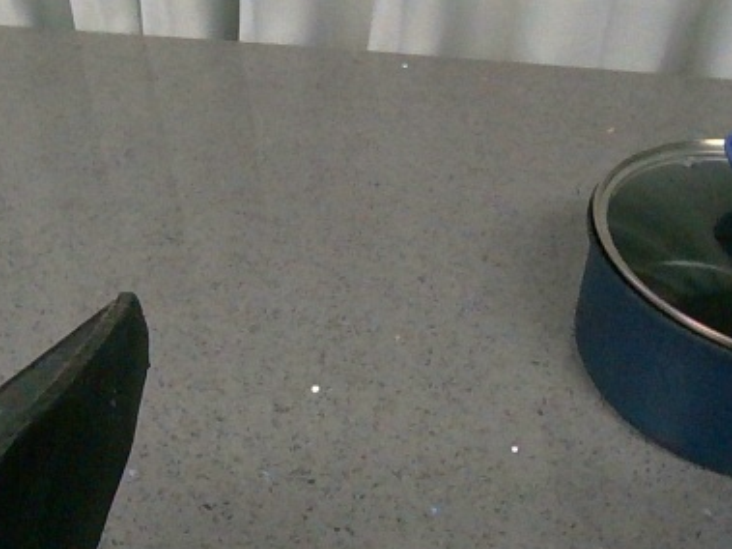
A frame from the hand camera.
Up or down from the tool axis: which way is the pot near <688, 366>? Down.
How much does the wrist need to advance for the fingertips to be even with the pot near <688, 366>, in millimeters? 164 millimeters.
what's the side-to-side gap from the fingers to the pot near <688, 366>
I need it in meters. Right: 0.125 meters.
